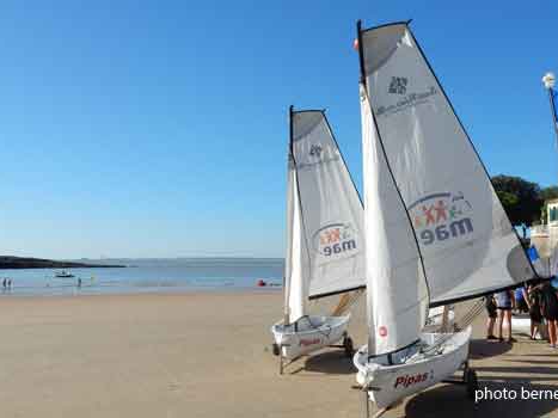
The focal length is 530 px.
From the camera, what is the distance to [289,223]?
9.62 metres

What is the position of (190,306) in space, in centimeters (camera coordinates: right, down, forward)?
(-386, 425, 2297)

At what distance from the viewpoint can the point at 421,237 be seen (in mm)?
7418

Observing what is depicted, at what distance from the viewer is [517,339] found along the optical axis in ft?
37.1

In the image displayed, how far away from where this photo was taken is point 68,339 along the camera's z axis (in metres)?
13.2

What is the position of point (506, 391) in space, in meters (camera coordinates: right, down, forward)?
(3.11, 2.49, 7.28)

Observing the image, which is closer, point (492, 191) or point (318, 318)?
point (492, 191)

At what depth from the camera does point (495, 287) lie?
7475mm

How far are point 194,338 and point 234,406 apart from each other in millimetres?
6331

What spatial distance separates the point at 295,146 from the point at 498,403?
599cm

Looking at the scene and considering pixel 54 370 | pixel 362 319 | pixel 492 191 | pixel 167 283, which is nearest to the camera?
pixel 492 191

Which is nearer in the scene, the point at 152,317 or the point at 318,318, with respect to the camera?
the point at 318,318

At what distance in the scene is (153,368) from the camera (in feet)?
31.3

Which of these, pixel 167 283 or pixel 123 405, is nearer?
pixel 123 405

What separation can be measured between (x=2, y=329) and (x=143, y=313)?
554 cm

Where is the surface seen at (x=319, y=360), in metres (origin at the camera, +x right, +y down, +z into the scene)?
(0.76, 2.82, 9.87)

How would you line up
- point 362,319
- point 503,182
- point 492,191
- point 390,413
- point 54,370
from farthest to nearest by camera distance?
point 503,182 > point 362,319 > point 54,370 > point 492,191 > point 390,413

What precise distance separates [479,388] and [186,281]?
5021 centimetres

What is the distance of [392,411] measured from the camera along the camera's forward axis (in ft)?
21.6

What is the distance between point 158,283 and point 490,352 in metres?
43.6

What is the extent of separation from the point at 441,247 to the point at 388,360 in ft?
6.89

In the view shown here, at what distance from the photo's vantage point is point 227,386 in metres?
8.07

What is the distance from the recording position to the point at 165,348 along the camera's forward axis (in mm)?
11708
